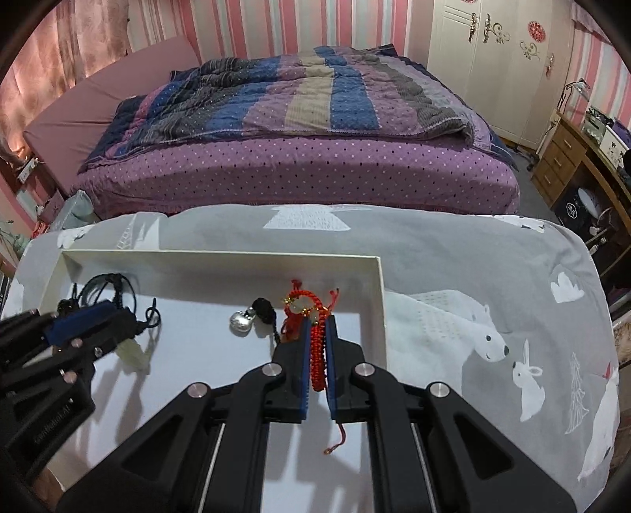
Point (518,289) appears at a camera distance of 0.16 meters.
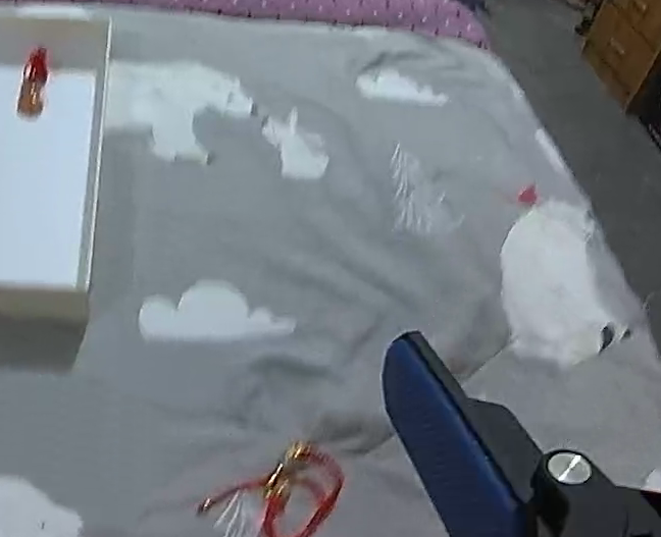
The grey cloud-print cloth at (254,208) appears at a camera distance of 0.38 meters.
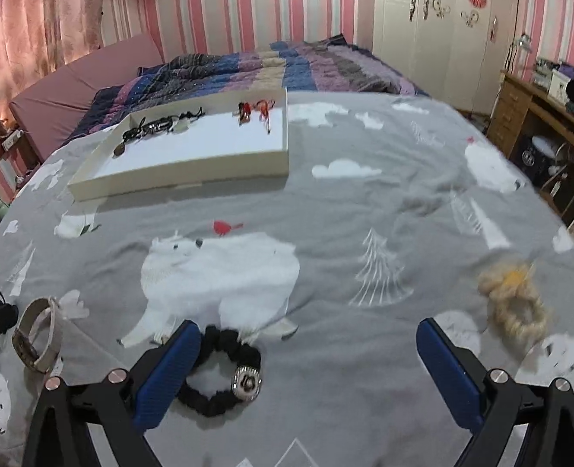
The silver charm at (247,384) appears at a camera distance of 0.15 meters.
